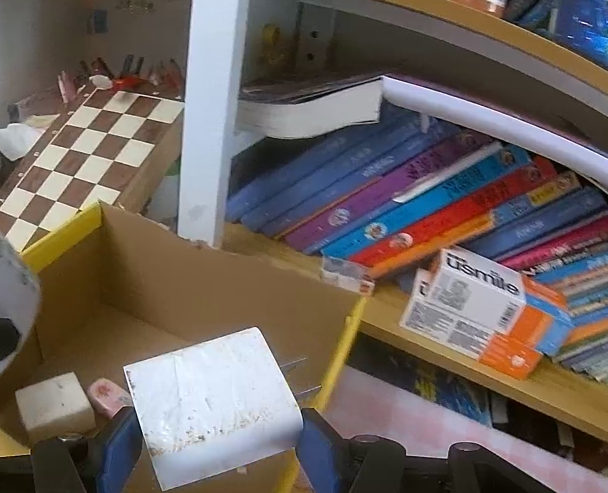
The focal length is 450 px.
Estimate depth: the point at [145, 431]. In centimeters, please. 11.5 cm.
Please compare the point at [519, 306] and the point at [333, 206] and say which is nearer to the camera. The point at [519, 306].
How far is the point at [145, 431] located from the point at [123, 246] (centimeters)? 28.6 cm.
